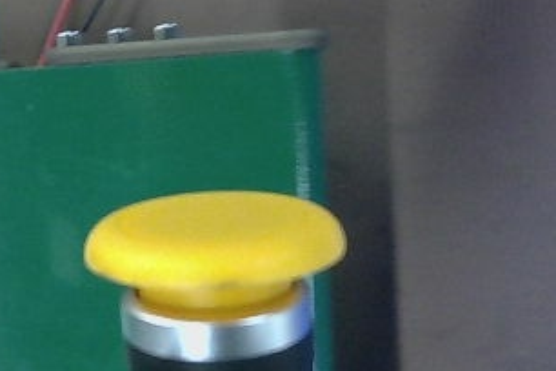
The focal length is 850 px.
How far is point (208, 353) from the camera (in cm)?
13.0
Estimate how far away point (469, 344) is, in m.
0.324
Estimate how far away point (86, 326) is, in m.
0.251
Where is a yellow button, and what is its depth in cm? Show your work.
Location: (211, 255)
Opposite edges: (86, 255), (342, 255)
Apparent size = 342 - 86 = 256 px
True size ≈ 4.4 cm
Depth = focal length * true size / apparent size = 850 * 4.4 / 256 = 14.6 cm
